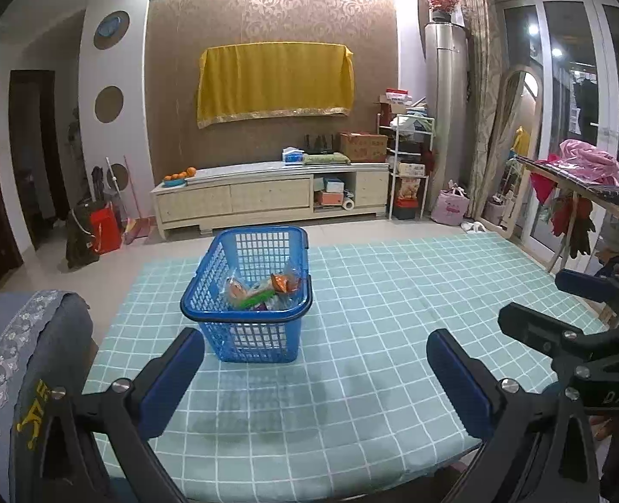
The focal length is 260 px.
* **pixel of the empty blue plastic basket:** Not in view
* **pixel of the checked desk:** x=374, y=350
